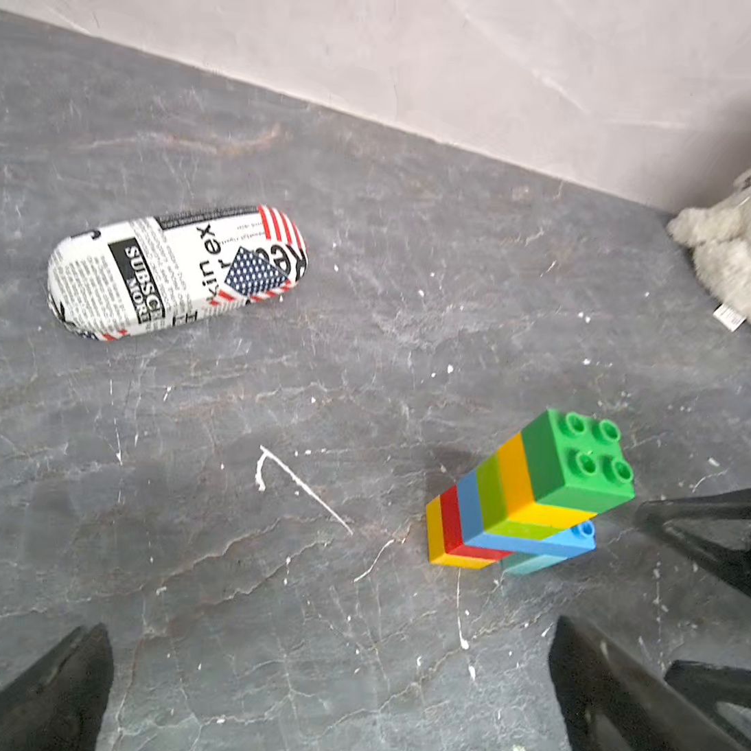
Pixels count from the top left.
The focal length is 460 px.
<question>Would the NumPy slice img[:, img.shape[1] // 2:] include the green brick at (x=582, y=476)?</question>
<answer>Yes</answer>
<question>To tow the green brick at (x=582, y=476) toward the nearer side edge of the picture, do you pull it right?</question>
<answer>Yes</answer>
